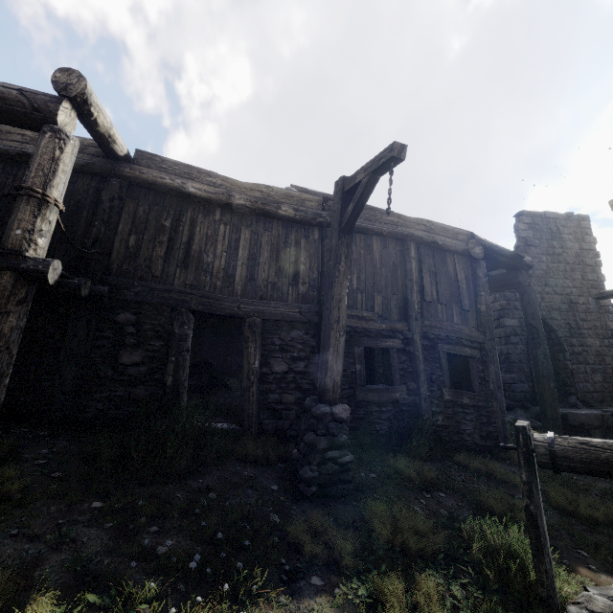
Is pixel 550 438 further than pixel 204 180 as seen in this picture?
No

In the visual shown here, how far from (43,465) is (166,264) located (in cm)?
378

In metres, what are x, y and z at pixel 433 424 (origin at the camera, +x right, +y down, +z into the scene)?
(2.85, 2.65, 6.88)

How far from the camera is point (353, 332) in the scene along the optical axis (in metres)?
7.32

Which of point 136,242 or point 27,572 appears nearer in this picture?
point 27,572

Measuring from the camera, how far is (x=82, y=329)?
556 centimetres

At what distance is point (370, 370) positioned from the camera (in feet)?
32.9

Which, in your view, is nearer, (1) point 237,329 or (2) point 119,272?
(2) point 119,272

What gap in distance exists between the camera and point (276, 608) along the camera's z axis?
7.99ft

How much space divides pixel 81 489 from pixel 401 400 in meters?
6.11

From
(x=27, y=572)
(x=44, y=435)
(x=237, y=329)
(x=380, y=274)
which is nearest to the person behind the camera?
(x=27, y=572)

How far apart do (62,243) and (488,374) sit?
10.3m

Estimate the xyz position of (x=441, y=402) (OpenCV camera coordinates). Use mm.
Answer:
(3370, 2411, 7676)

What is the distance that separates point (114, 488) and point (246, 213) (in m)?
5.64

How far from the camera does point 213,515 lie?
3.30 meters

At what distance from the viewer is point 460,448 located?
7453mm

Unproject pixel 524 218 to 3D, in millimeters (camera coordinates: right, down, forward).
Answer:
(11164, -4490, 15703)

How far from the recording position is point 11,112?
13.0 feet

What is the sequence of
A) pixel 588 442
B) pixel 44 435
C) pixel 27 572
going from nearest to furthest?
pixel 588 442, pixel 27 572, pixel 44 435

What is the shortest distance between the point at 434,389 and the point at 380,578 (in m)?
5.54

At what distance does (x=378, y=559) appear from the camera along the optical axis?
321 centimetres

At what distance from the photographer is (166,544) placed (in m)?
2.69

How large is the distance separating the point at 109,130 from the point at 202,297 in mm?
3301
